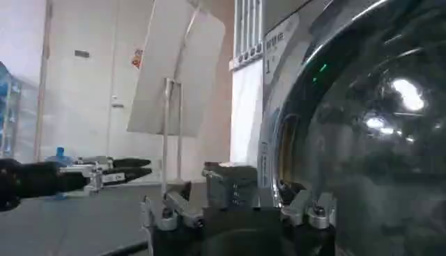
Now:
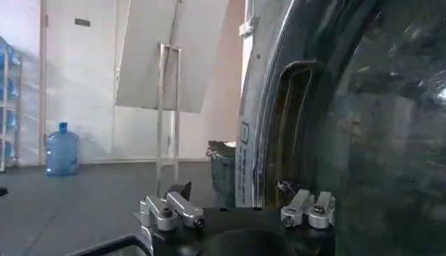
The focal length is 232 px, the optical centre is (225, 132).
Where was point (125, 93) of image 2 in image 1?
[135, 121]
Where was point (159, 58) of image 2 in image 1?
[165, 91]
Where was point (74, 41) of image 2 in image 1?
[72, 72]
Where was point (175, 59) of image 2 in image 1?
[178, 92]
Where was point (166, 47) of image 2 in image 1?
[171, 82]
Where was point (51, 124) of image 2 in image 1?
[45, 149]
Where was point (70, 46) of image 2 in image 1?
[69, 76]
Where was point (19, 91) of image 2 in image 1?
[17, 117]
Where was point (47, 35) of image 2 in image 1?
[47, 67]
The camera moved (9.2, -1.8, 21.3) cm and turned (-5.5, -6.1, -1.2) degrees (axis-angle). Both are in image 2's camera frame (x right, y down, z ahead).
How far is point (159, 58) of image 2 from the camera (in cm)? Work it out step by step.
Same point in image 1: (165, 91)
Lens distortion: small
Corrected for the turn = (165, 91) rotated by (5.5, 6.1, 1.2) degrees = (191, 68)
Parallax in x = 191 - 159 = 32 px
Pixels from centre = 191 - 225 = -34 px
Depth = (focal length * move right - pixels from centre * move ahead) / parallax = (232 * 9.2 - (-34) * 21.3) / 32 = (2134.4 - (-724.2)) / 32 = 2858.6 / 32 = 89.3 cm
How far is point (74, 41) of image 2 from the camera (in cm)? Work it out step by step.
Same point in image 1: (72, 72)
Lens distortion: small
Corrected for the turn = (72, 72) rotated by (5.5, 6.1, 1.2) degrees = (103, 49)
Parallax in x = 103 - 74 = 29 px
Pixels from centre = 103 - 225 = -122 px
Depth = (focal length * move right - pixels from centre * move ahead) / parallax = (232 * 9.2 - (-122) * 21.3) / 29 = (2134.4 - (-2598.6)) / 29 = 4733 / 29 = 163.2 cm
